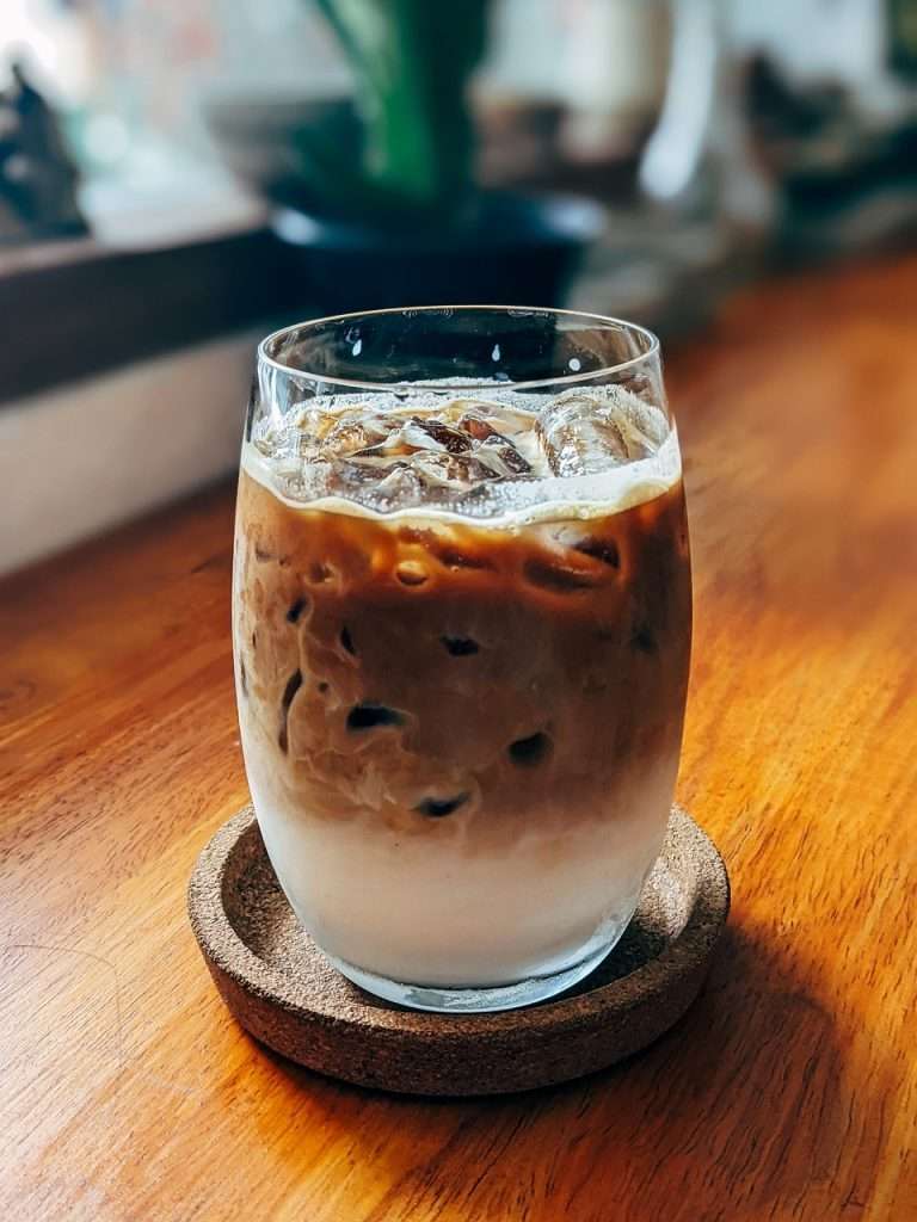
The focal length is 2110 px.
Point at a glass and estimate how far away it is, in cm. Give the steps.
Position in the image: (462, 640)
Opposite edges: (462, 307), (467, 1011)
Apparent size = √((467 - 462)² + (1011 - 307)²) = 704 px
Actual size ≈ 12.3 cm
Depth = focal length · actual size / apparent size = 2110 · 12.3 / 704 = 36.9 cm
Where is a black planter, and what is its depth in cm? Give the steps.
Position in the image: (445, 255)
Opposite edges: (296, 265), (597, 236)
Apparent size = √((597 - 296)² + (265 - 236)²) = 302 px
Actual size ≈ 11.3 cm
Depth = focal length · actual size / apparent size = 2110 · 11.3 / 302 = 79.0 cm
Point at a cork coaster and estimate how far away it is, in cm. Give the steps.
Position in the image: (442, 1041)
Opposite edges: (214, 979), (699, 982)
Apparent size = √((699 - 214)² + (982 - 979)²) = 485 px
Actual size ≈ 8.7 cm
Depth = focal length · actual size / apparent size = 2110 · 8.7 / 485 = 37.8 cm
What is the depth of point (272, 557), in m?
0.37
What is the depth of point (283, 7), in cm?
107.4
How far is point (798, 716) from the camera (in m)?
0.51
